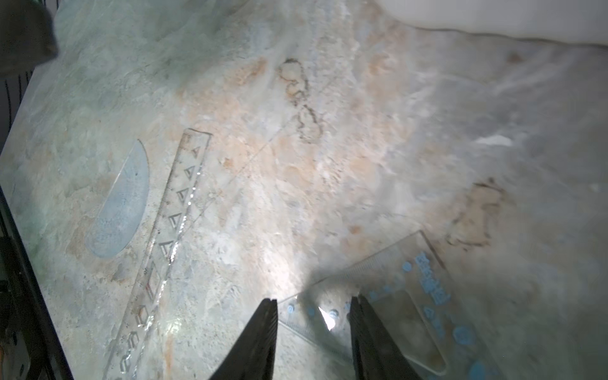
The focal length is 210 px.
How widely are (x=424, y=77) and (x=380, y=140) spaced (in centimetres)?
3.2

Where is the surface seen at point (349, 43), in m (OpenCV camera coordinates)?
(0.021, -0.071, 0.113)

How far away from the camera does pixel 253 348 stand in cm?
6.7

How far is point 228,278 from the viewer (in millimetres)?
125

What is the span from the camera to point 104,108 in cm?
21.9

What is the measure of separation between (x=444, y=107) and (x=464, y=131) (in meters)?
0.013

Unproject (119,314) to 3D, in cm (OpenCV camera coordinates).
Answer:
(-15.1, 9.4, 16.9)

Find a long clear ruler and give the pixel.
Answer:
[171, 210]

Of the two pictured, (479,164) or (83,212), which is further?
(83,212)

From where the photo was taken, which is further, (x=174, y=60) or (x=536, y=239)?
(x=174, y=60)

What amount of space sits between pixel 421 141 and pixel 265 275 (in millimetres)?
99

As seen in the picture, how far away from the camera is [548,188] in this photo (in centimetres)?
7.6

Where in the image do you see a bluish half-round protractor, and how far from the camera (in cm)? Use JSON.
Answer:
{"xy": [118, 204], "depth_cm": 19.0}

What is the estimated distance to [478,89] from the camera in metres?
0.088

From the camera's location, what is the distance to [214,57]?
15.9 centimetres

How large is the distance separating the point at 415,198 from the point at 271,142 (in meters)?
0.081

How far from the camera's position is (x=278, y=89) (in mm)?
127

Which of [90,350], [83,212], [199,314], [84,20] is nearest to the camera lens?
[199,314]

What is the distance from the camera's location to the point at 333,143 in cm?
11.0
